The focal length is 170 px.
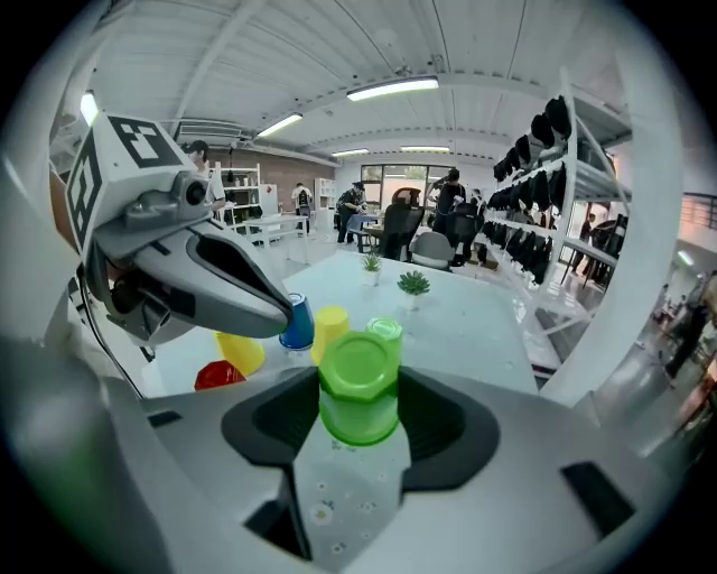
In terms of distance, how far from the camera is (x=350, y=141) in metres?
3.665

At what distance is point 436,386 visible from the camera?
0.234ft

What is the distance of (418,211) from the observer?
137.7cm

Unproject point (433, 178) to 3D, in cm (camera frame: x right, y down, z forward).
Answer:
(231.3, -326.4, 449.6)

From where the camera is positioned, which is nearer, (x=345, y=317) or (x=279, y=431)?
(x=279, y=431)

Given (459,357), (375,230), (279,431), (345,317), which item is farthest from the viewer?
(375,230)

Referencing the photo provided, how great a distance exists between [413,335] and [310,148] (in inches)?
226.31

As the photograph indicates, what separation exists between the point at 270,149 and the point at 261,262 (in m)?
5.139

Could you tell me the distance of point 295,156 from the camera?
4013 mm

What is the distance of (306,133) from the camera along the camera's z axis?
10.961 feet

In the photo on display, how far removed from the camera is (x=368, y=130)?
325.4 centimetres

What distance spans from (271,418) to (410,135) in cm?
472.7

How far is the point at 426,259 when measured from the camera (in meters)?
1.720

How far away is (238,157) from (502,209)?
5.187 m

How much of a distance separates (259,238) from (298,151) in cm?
388.1

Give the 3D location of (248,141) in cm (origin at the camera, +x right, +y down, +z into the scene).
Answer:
(-254.1, -327.3, 276.7)

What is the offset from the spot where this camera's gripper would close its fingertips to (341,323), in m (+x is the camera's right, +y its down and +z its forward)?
(-0.016, 0.000, 0.113)

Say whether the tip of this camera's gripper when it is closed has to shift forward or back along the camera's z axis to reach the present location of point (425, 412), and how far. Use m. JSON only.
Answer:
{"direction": "back", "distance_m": 0.034}

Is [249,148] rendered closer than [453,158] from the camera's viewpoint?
Yes

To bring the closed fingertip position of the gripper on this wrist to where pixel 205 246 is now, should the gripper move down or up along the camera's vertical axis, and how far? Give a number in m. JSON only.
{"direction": "up", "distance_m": 0.081}

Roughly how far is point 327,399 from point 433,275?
57.0 cm

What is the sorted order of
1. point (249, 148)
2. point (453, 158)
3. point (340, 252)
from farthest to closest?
point (453, 158) > point (249, 148) > point (340, 252)

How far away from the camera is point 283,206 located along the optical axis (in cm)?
434.2

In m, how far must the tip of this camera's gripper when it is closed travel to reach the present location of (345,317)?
0.123

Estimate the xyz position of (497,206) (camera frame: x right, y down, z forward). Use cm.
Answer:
(172.0, -95.0, 162.1)

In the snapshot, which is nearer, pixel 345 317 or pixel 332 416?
pixel 332 416

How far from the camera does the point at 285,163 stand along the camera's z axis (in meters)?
3.968
